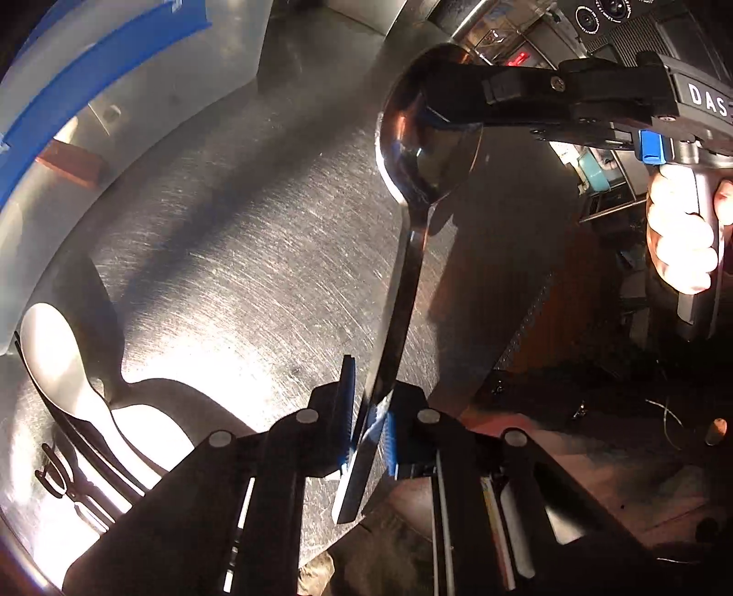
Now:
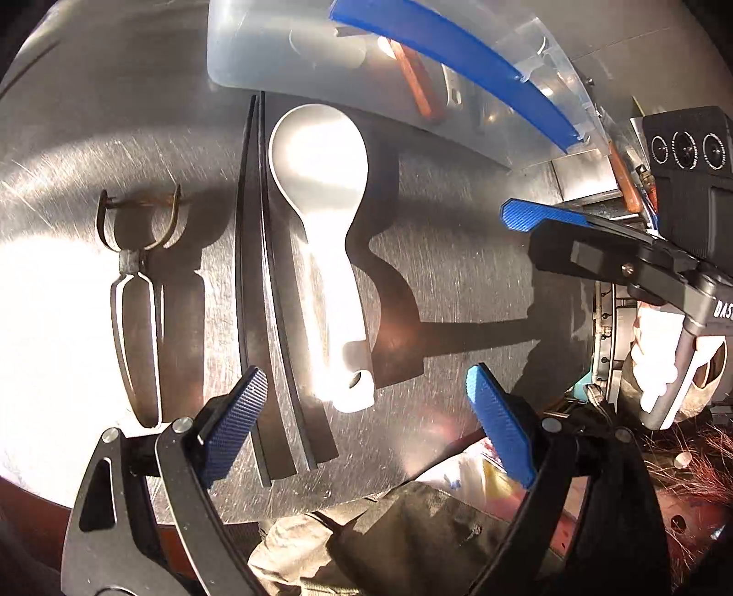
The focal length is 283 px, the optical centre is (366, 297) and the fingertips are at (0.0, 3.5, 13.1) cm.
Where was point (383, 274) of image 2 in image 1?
[154, 390]
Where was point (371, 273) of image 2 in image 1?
[146, 401]
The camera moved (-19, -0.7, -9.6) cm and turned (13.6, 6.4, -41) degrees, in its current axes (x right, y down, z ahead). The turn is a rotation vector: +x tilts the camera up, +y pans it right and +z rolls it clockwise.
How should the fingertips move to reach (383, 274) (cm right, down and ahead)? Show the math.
Match in image 1: (154, 390)
Lens distortion: too large to triangulate
Estimated depth ≈ 21.4 cm
Right of the camera = (x − centre x) × depth / focal length = (383 − 366) × 21.4 / 283 = 1.3 cm
Down from the camera = (y − centre y) × depth / focal length = (274 − 297) × 21.4 / 283 = -1.7 cm
Offset = (right, down, depth) − fingertips = (1.3, -1.7, 21.4) − (0.0, 3.5, 13.1) = (1.3, -5.2, 8.3) cm
Between the fingers? no
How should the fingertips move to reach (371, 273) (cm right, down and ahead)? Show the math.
Match in image 1: (146, 401)
Lens distortion: too large to triangulate
Estimated depth ≈ 20.8 cm
Right of the camera = (x − centre x) × depth / focal length = (371 − 366) × 20.8 / 283 = 0.4 cm
Down from the camera = (y − centre y) × depth / focal length = (273 − 297) × 20.8 / 283 = -1.8 cm
Offset = (right, down, depth) − fingertips = (0.4, -1.8, 20.8) − (0.0, 3.5, 13.1) = (0.4, -5.3, 7.7) cm
Between the fingers? no
